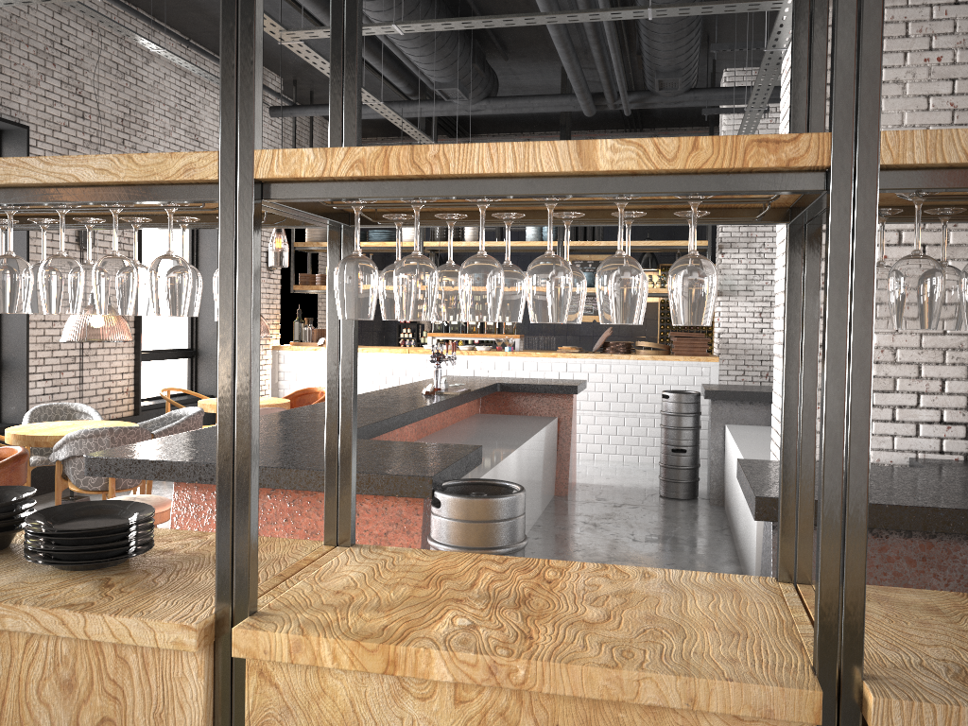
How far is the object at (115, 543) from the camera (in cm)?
217.8
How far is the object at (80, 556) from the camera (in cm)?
217.7
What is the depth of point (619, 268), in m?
1.691
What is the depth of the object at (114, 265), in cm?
200.4
